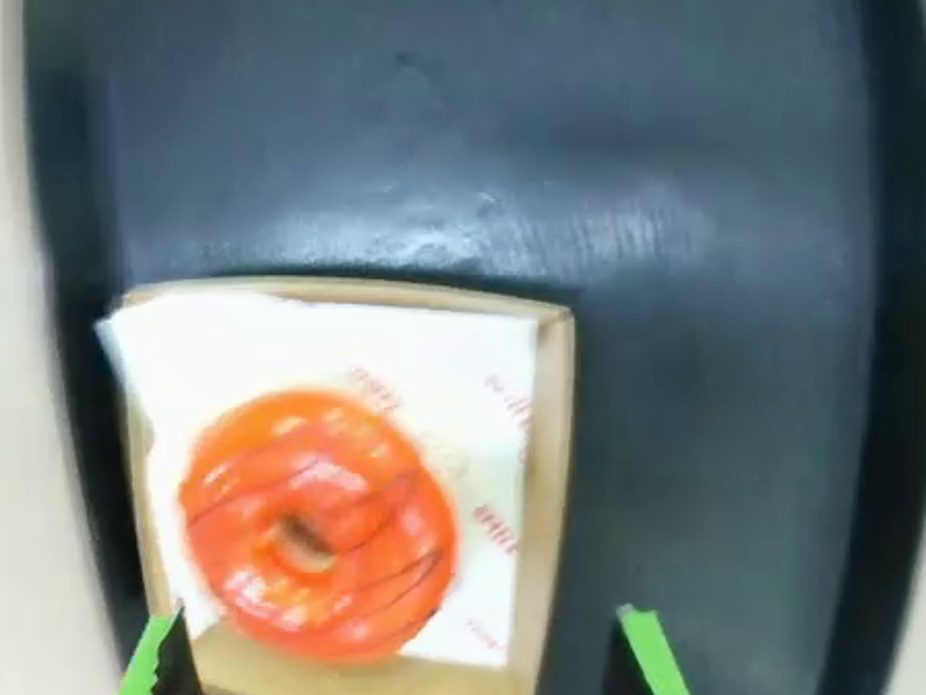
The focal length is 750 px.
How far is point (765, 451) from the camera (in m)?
0.217
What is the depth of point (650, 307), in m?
0.213
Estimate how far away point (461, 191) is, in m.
0.216
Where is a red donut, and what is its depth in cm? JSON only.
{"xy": [319, 522], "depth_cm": 22.0}
